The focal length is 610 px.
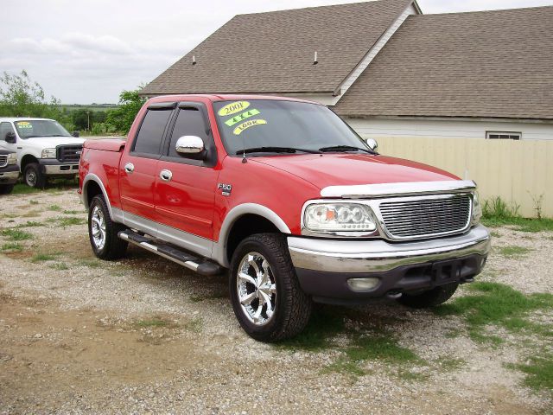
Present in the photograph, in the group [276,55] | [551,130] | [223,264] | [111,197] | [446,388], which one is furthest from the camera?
[276,55]

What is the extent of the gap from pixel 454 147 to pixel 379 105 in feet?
23.8

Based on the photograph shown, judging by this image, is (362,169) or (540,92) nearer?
(362,169)

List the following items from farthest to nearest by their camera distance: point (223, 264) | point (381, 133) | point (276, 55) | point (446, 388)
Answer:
point (276, 55)
point (381, 133)
point (223, 264)
point (446, 388)

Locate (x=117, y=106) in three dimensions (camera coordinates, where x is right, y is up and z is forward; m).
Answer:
(-10.31, 6.51, 39.25)

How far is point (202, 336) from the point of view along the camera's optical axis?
5078 millimetres

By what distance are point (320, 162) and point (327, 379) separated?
1.73 metres

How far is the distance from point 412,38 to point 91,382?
2056 centimetres

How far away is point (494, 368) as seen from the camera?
14.8ft

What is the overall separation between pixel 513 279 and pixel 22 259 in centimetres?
612

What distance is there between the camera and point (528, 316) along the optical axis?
570cm

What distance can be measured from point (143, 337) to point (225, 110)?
2.19m

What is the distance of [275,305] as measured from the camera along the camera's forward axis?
469cm

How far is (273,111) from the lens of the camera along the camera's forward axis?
5867mm

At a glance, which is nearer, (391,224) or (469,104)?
(391,224)

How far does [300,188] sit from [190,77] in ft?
70.1

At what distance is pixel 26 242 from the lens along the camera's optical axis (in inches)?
357

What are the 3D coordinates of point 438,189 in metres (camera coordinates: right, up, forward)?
(1.26, 0.14, 4.72)

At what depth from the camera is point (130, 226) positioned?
22.6 feet

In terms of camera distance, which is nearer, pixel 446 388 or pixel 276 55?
pixel 446 388

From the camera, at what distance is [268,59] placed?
2355cm

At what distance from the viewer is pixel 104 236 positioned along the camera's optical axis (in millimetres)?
7605

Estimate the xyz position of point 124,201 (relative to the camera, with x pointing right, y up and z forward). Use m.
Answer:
(-1.72, 0.06, 6.89)
